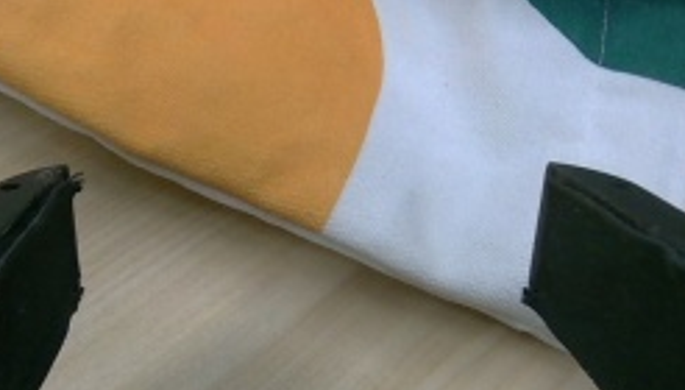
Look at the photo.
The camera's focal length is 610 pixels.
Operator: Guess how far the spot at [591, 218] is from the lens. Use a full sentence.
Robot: Looking through the camera, the spot at [591, 218] is about 0.09 m away.
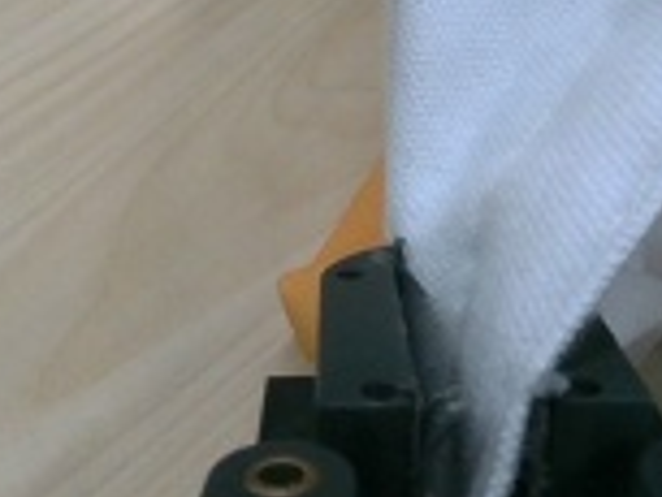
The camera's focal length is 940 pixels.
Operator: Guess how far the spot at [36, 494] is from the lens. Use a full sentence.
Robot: Looking through the camera, the spot at [36, 494] is about 0.15 m away.
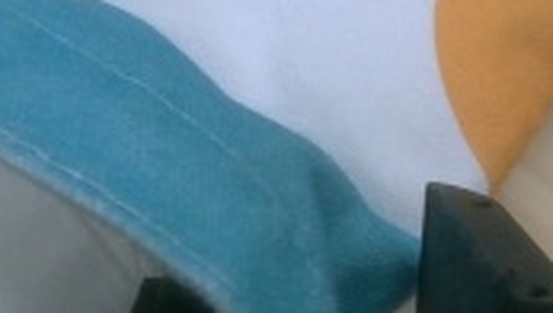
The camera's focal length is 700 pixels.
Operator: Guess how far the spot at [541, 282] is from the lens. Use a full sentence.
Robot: Looking through the camera, the spot at [541, 282] is about 0.07 m away.
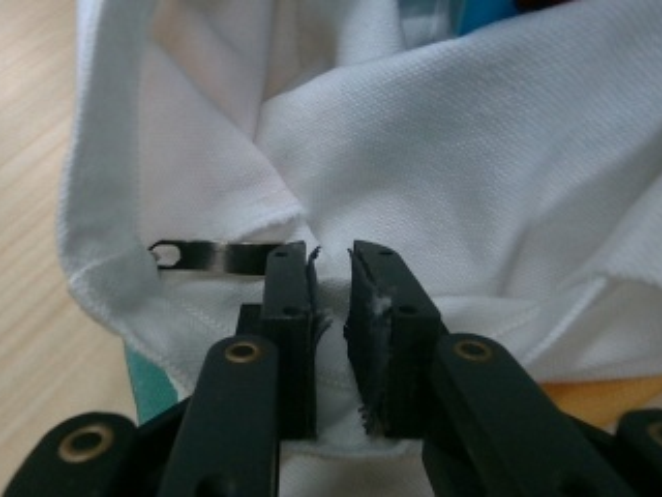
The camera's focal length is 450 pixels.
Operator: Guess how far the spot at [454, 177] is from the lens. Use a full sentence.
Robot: Looking through the camera, the spot at [454, 177] is about 0.13 m away.
